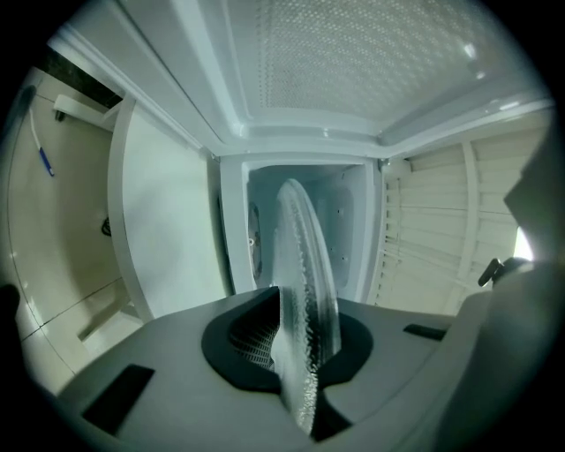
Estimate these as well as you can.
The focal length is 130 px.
Prompt: When you look at this photo, can you tell me which of the two, the point at x=312, y=159 or the point at x=189, y=312, is positioned farther away from the camera that took it?
[A] the point at x=189, y=312
[B] the point at x=312, y=159
Response: [B] the point at x=312, y=159

Prompt: Estimate depth: the point at x=362, y=297.
[A] 210 millimeters
[B] 148 millimeters
Response: [A] 210 millimeters

Prompt: please estimate depth for the point at x=351, y=230
[A] 103 millimeters
[B] 216 millimeters
[C] 150 millimeters
Response: [B] 216 millimeters

Prompt: Estimate how far from the lens the point at x=333, y=199 is.
[A] 280 millimeters
[B] 549 millimeters
Response: [A] 280 millimeters

